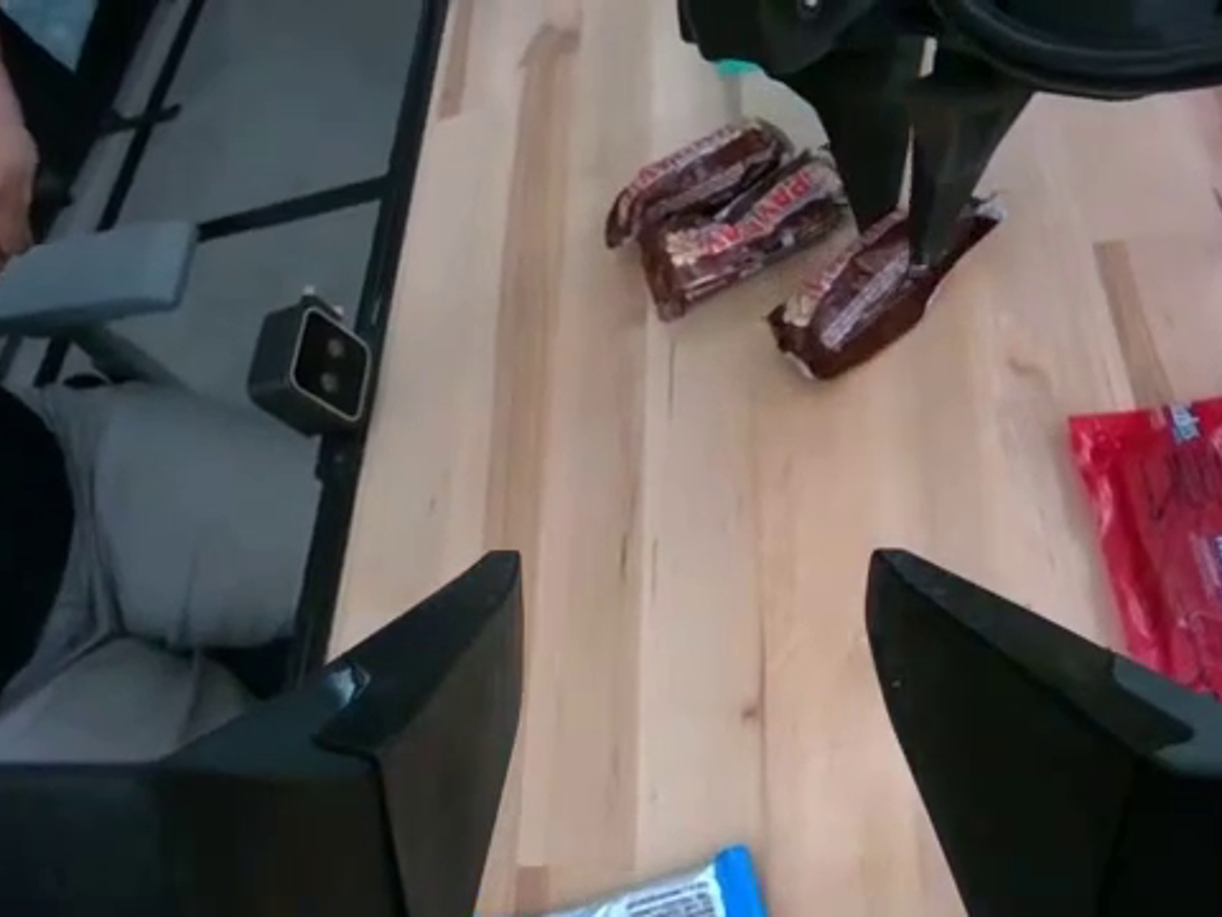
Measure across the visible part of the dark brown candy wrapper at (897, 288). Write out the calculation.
True span ≈ 3.9 cm
Opposite edges: (855, 240), (922, 317)
Span in the image = √((922 − 855)² + (317 − 240)²) = 102 px
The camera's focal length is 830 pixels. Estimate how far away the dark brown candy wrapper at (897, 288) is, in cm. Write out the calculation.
Depth = focal length × true span / span in the image = 830 × 3.9 / 102 = 31.7 cm
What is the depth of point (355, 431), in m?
0.39
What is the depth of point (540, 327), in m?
0.39
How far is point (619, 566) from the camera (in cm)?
32.0
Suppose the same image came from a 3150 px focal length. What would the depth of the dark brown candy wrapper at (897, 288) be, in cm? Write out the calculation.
Depth = focal length × true span / span in the image = 3150 × 3.9 / 102 = 120.4 cm
